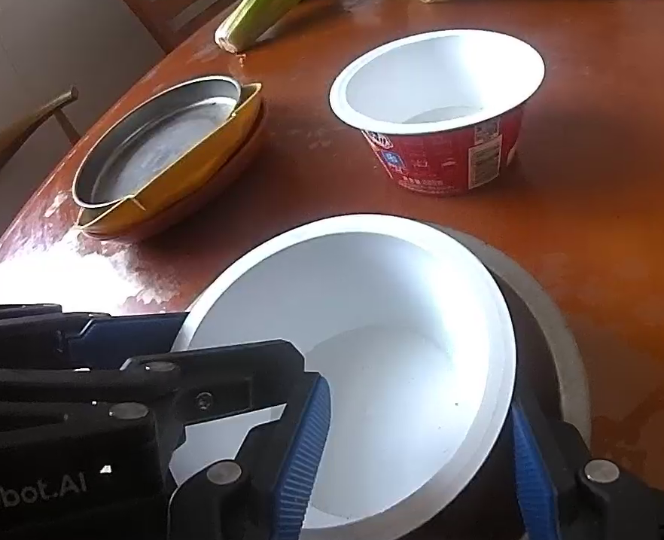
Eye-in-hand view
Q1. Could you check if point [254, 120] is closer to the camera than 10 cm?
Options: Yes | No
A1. No

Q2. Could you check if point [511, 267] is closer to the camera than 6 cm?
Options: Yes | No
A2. No

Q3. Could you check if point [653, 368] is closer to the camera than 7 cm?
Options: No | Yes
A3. No

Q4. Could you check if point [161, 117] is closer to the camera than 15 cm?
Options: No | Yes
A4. No

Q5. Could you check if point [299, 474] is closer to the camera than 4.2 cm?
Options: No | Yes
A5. No

